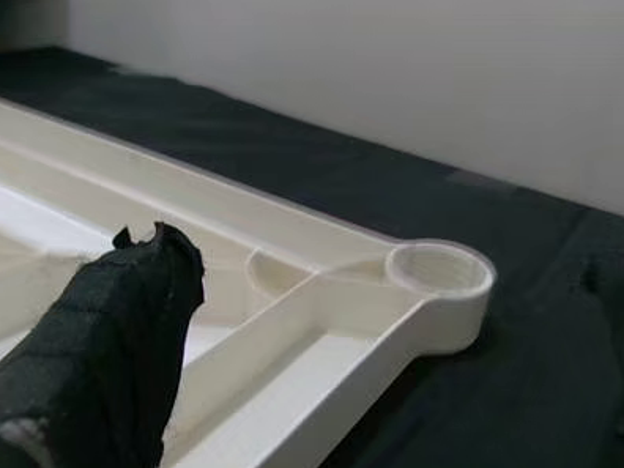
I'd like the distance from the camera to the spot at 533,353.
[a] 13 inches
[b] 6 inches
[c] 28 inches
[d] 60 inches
a
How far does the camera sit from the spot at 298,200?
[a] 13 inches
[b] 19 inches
b
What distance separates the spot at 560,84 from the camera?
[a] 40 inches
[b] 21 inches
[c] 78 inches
b
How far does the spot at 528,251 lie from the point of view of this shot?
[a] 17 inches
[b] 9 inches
a
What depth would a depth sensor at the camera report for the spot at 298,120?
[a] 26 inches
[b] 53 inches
a
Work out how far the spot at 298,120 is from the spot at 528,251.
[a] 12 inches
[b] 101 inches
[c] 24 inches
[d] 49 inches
a
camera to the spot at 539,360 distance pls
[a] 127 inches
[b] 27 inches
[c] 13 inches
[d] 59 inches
c
